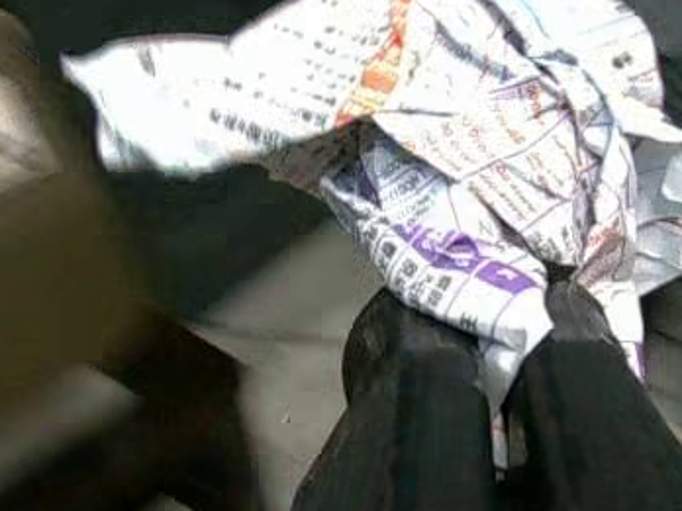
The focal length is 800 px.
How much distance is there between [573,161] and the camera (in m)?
0.096

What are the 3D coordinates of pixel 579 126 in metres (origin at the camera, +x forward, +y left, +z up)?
(0.097, -0.030, 0.016)

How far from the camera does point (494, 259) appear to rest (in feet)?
0.282

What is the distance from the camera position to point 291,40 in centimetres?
9.7

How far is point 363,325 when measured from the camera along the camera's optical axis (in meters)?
0.093

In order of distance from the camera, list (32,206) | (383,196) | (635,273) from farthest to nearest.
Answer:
1. (32,206)
2. (635,273)
3. (383,196)

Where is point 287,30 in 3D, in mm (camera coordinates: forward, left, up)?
(98, 6, 27)

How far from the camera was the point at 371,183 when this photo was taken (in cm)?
9.6

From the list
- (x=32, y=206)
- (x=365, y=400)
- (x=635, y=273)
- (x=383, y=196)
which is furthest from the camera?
(x=32, y=206)

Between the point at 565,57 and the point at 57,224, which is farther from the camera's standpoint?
the point at 57,224

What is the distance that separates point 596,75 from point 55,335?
1.201ft

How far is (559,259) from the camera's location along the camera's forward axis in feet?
0.294

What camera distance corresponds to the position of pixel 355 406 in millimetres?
72

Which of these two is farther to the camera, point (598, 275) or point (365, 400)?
point (598, 275)

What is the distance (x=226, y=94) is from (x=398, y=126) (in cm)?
2.0

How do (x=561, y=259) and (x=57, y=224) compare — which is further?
(x=57, y=224)

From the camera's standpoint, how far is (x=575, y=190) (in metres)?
0.095

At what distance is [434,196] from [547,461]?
0.118 ft

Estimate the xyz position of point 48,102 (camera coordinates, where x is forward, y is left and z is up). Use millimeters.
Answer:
(411, 145, 76)

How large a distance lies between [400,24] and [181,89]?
1.15 inches

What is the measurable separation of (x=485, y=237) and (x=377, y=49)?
0.090 feet

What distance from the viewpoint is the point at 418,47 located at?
0.099m
